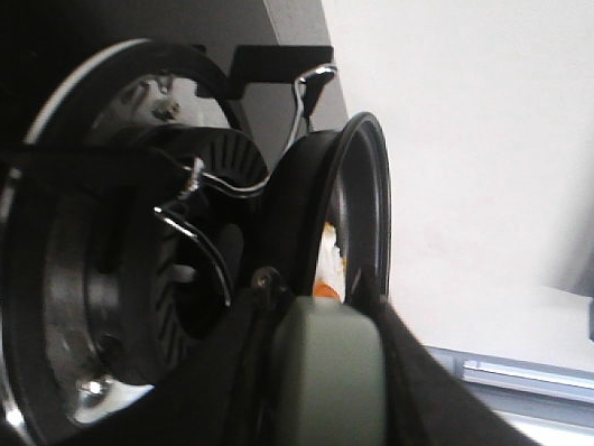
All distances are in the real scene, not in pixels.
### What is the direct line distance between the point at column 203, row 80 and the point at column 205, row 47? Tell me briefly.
37 mm or so.

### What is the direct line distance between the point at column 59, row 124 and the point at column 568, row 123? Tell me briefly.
About 458 mm apart.

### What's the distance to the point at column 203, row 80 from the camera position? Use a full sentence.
The camera is 250 mm from the point at column 203, row 80.

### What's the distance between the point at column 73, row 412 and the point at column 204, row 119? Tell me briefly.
Somewhere around 132 mm.

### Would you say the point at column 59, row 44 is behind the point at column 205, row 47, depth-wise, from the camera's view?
no

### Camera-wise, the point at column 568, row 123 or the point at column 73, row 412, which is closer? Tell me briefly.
The point at column 73, row 412.

